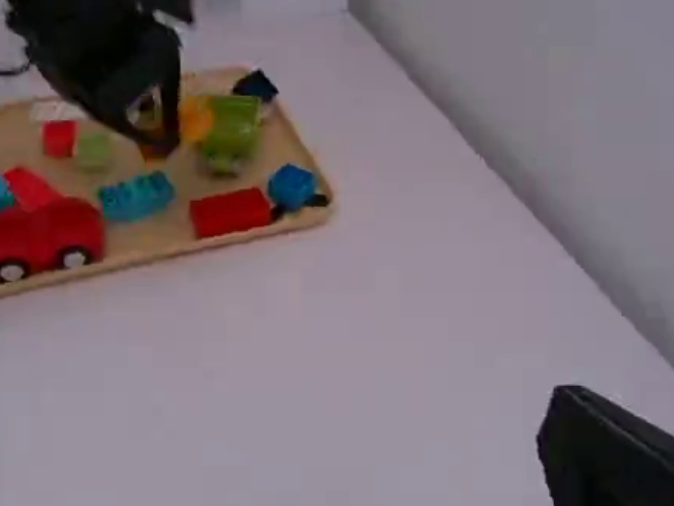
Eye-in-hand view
Input: To bring the blue brick located at (290, 187) over to the wooden tray located at (105, 263), does the robot need to move it down or up in the image?
Output: down
Input: To bring the blue brick located at (290, 187) to the wooden tray located at (105, 263), should the robot move it toward the left or the right side of the image?
Output: left
Input: Along the horizontal axis, is the red brick located at (229, 213) left of the end effector? Answer yes or no.
Output: yes
Input: To place the red car located at (40, 239) at the blue brick located at (290, 187), which direction across the image would it travel, left or right?
Output: right
